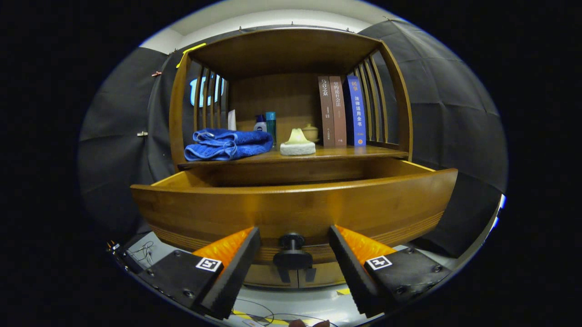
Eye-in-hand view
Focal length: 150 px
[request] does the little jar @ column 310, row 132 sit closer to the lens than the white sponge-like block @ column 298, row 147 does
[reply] no
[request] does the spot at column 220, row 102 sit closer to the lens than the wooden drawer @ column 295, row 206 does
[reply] no
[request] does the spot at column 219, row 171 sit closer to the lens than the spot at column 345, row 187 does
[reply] no
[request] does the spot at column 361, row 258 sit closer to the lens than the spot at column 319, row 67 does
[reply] yes
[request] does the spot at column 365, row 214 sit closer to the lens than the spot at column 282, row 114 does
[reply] yes
